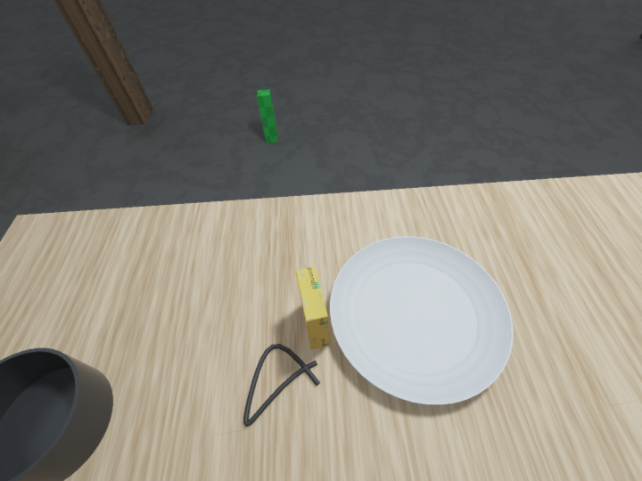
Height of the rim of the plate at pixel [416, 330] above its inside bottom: 0.5 inches
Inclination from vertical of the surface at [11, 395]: 2°
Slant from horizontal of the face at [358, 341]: 22°
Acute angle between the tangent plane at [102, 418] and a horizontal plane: 89°
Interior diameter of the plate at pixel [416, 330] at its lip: 7.1 inches
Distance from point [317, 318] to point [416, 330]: 4.8 inches
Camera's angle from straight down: 36°
